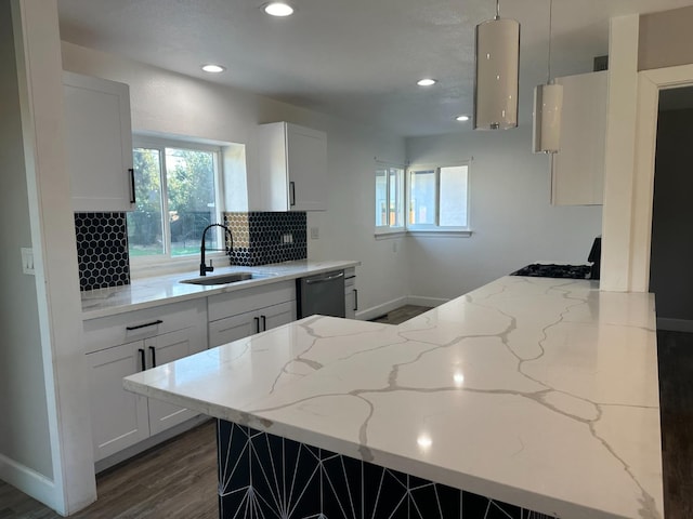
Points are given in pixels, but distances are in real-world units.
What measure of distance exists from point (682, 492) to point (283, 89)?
3.61m

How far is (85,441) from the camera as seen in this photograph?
2.19m

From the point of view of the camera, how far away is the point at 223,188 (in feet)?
13.1

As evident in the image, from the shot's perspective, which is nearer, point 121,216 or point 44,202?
point 44,202

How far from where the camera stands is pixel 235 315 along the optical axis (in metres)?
3.11

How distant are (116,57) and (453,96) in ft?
8.62

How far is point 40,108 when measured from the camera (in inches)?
77.9

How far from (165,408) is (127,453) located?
289 mm

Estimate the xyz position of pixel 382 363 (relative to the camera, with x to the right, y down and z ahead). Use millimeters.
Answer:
(105, 301, 1367)

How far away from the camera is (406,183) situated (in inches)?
261

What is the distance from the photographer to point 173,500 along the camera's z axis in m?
2.23

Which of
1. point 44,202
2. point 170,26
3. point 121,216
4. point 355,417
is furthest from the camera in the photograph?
point 121,216

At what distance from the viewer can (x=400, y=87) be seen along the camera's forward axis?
12.3 ft

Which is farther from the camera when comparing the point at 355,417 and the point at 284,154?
the point at 284,154

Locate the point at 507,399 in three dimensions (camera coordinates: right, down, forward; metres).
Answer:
(0.37, 0.32, 1.09)

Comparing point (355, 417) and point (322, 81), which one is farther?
point (322, 81)

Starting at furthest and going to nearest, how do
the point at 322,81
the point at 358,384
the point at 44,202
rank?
the point at 322,81 → the point at 44,202 → the point at 358,384

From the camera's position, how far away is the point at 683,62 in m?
2.37

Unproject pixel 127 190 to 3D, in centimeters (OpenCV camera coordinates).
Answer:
(-127, -40, 275)

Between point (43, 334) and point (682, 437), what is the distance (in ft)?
11.4

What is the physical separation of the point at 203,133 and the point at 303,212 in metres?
1.37

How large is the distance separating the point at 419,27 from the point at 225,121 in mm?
1793

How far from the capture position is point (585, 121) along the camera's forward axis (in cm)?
261
